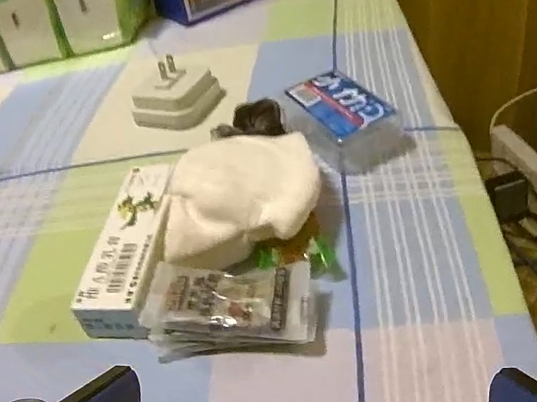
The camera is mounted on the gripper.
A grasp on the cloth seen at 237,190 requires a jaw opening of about 8 centimeters.
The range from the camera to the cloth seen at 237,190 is 30 centimeters.
